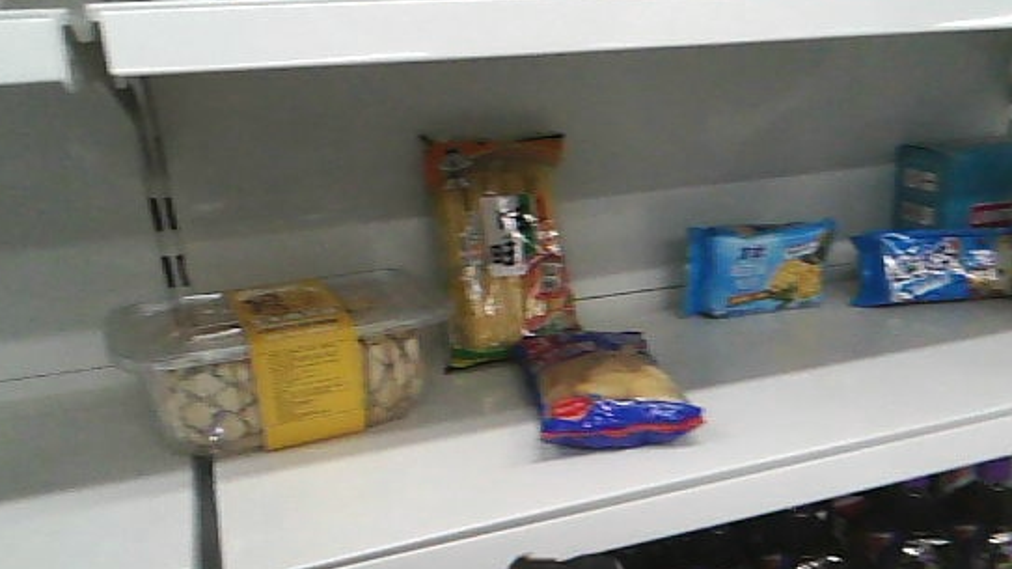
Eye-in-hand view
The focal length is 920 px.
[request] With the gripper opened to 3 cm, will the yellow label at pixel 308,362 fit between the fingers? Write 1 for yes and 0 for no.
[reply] 0
